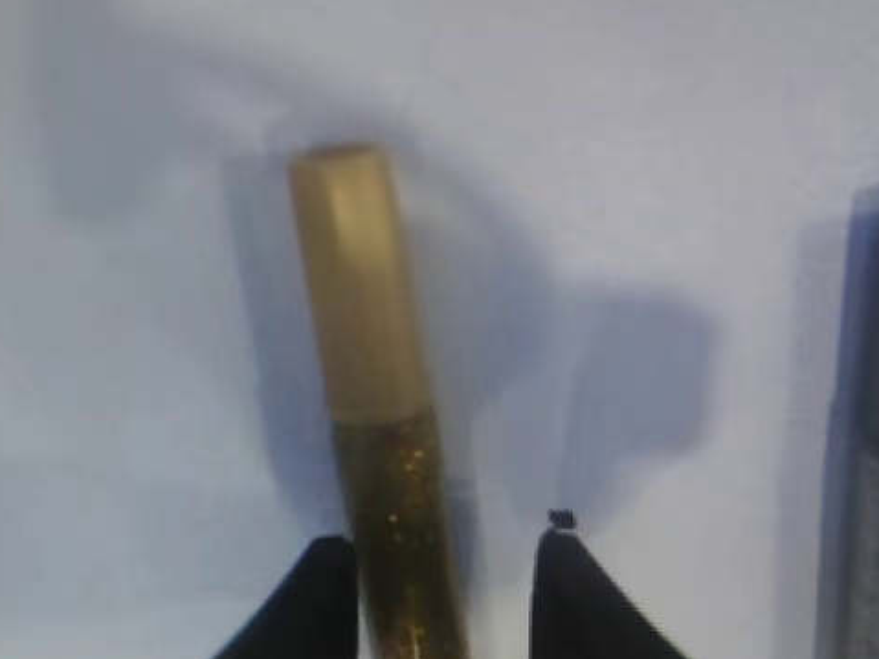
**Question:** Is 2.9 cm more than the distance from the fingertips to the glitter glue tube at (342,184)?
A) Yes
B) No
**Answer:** B

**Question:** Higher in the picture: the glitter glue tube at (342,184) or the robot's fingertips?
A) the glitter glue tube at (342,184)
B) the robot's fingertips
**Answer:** A

